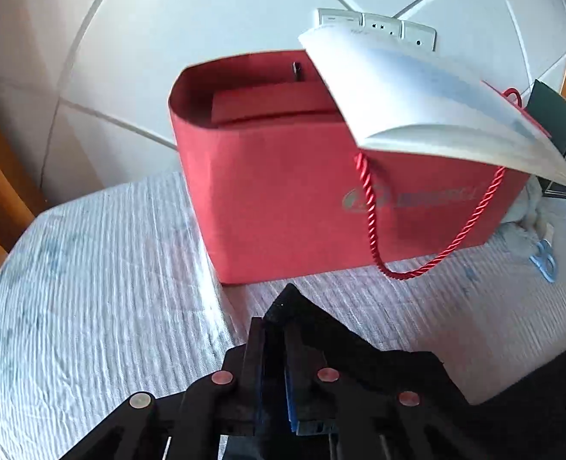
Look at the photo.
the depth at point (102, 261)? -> approx. 22.4 centimeters
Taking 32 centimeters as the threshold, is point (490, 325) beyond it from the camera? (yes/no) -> no
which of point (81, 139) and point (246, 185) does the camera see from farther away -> point (81, 139)
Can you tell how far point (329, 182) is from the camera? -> approx. 11.5 centimeters
